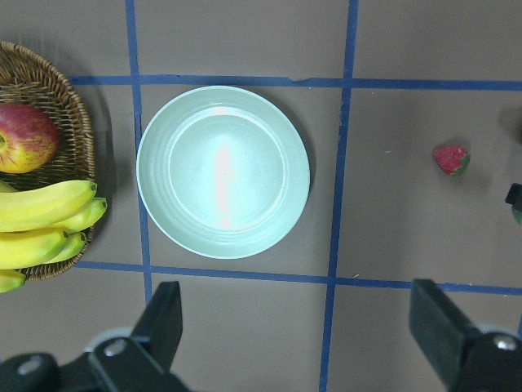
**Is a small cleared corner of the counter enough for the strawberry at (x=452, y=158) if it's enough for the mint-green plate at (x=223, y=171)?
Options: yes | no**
yes

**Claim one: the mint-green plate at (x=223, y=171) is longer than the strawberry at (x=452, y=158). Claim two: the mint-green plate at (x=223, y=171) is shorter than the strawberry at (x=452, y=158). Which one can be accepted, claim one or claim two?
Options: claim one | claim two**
claim one

